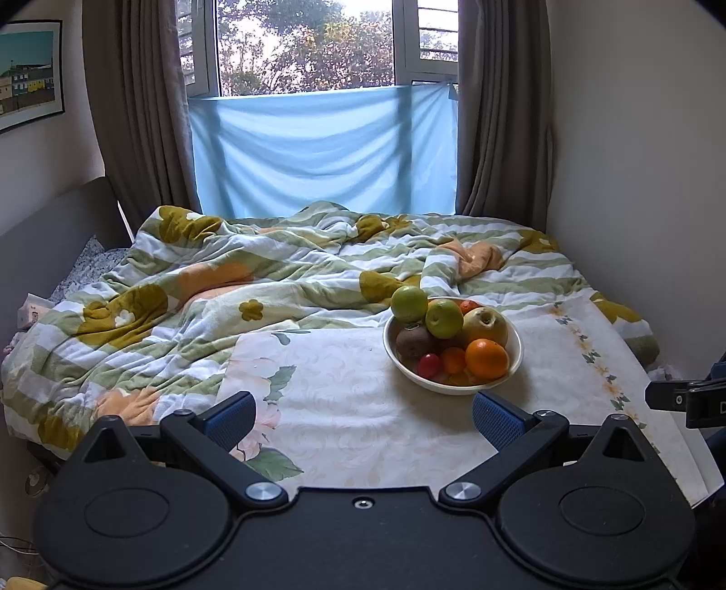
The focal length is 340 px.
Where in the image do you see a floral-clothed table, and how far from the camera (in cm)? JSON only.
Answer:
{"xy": [363, 436], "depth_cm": 37.1}

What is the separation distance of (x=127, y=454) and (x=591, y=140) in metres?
1.454

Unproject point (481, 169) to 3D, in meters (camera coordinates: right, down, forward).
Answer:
(0.537, -0.671, 1.373)

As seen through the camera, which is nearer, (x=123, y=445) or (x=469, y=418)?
(x=123, y=445)

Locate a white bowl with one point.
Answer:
(515, 352)

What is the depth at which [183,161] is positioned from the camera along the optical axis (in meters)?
1.247

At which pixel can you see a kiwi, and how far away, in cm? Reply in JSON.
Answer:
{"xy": [414, 343], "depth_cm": 43.9}

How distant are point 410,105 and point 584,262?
40.80 inches

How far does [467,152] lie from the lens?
1.361 metres

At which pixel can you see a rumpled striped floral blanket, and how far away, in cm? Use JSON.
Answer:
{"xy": [227, 282], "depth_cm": 95.5}

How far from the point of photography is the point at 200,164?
1416 mm

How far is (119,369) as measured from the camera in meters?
0.700

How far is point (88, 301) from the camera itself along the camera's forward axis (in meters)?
0.781

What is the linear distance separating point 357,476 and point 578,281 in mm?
968

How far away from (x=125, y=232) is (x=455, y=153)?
169.1 centimetres

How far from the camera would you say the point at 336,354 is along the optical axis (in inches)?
19.05

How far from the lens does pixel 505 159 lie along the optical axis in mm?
1348

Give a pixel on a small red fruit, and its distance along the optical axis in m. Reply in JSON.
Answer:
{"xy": [429, 366], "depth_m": 0.420}

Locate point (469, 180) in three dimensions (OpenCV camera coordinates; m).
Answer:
(0.496, -0.636, 1.447)

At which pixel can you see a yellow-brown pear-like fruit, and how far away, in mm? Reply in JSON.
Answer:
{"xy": [486, 325], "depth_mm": 430}

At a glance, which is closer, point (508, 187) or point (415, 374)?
point (415, 374)

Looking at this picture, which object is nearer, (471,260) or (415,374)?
(415,374)

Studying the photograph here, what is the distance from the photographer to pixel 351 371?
1.494ft
